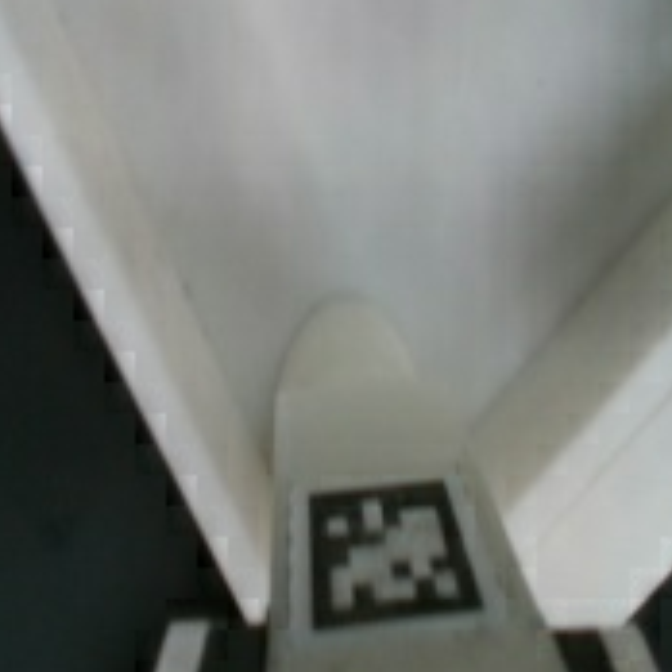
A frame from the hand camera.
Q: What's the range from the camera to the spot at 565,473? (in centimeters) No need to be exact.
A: 12 cm
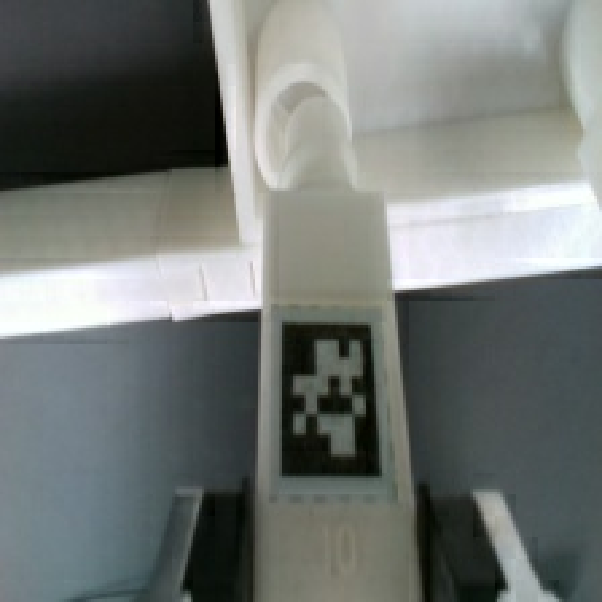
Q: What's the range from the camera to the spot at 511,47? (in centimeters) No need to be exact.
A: 16 cm
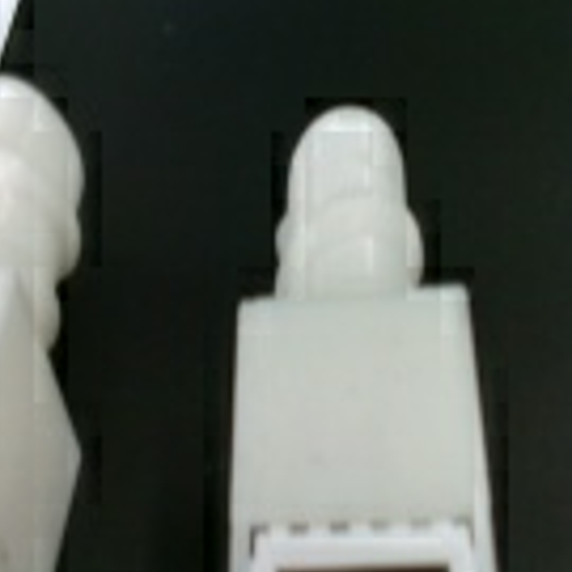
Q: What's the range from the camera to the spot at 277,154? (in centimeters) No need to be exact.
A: 14 cm
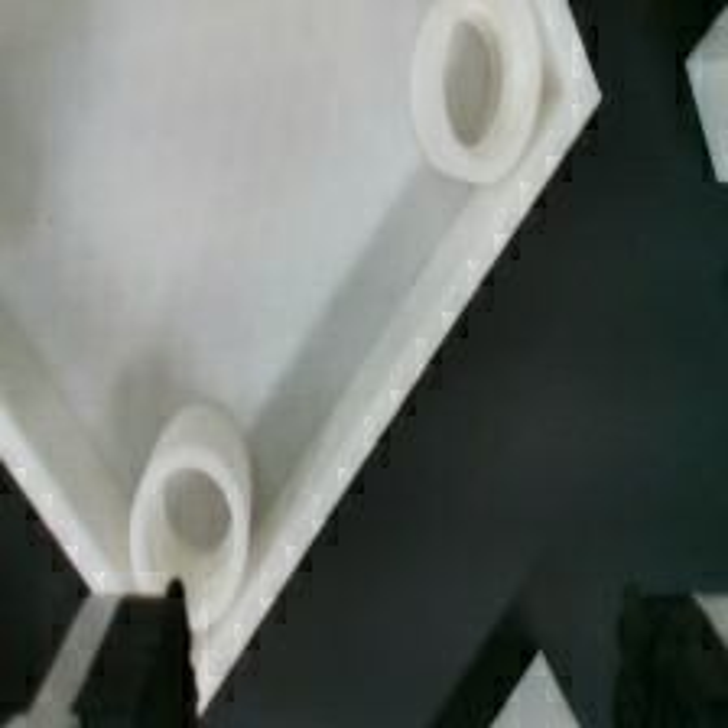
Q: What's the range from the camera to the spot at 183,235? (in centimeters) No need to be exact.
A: 17 cm
